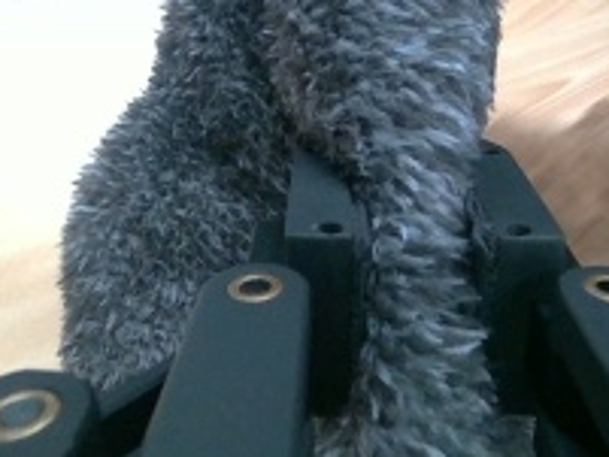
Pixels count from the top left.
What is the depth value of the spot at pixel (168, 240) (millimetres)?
142 millimetres

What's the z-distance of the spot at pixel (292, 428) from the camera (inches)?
2.2 inches

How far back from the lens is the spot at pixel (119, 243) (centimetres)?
14.4 centimetres

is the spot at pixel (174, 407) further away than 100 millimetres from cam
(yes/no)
No

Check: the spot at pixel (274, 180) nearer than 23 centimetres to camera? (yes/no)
Yes

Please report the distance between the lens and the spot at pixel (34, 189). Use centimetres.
31.7 centimetres

